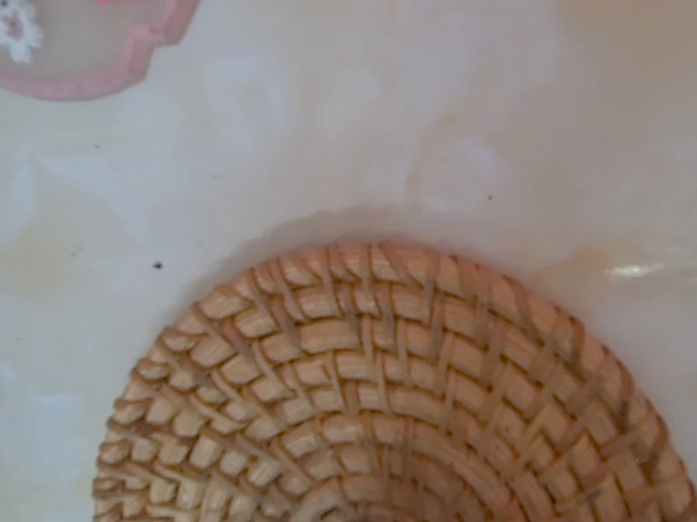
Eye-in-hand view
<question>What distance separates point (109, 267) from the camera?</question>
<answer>11.3 cm</answer>
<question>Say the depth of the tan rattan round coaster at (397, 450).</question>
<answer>9.3 cm</answer>
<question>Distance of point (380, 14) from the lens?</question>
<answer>9.3 cm</answer>
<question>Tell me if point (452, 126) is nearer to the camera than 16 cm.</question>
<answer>yes</answer>
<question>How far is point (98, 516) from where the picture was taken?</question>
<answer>11.4 cm</answer>
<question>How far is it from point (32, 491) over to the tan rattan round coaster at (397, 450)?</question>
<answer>7.9 cm</answer>
